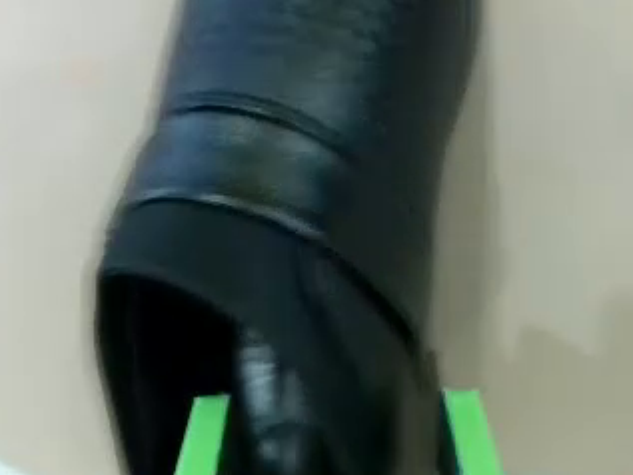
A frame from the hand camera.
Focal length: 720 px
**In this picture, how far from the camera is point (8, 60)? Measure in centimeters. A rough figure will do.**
around 29 cm

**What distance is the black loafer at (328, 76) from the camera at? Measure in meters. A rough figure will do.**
around 0.15 m

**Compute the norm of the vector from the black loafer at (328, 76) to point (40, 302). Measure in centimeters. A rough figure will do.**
around 20 cm

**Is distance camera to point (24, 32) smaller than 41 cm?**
yes

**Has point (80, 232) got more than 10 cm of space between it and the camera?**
yes

